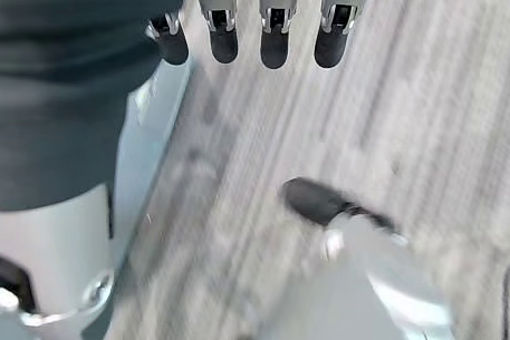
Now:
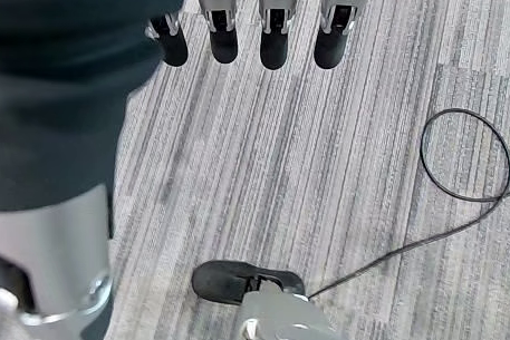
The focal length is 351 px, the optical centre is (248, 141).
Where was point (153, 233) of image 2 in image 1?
[376, 178]
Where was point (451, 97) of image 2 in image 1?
out of view
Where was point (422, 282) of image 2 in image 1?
out of view
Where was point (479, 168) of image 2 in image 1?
out of view
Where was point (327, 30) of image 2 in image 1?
on the gripper
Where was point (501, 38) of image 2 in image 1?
out of view
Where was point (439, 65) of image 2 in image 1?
out of view
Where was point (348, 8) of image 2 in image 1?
on the gripper
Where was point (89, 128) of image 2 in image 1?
on the gripper
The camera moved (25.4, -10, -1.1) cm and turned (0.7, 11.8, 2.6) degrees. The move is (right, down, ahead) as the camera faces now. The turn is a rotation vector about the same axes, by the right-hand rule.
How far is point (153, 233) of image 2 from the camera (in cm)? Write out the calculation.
Same point in image 1: (376, 178)
Lens distortion: small
Corrected for the turn = (376, 178) rotated by (-0.7, -11.8, -2.6) degrees = (300, 176)
Shift in x = 300 - 153 = 147 px
Pixels from centre = 300 - 248 = 52 px
Depth = (focal length * move right - pixels from centre * move ahead) / shift = (351 * 25.4 - 52 * (-1.1)) / 147 = (8915.4 - (-57.2)) / 147 = 8972.6 / 147 = 61.0 cm
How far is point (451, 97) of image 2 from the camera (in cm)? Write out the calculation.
Same point in image 1: out of view, so can't triangulate
Depth ≈ 62.6 cm
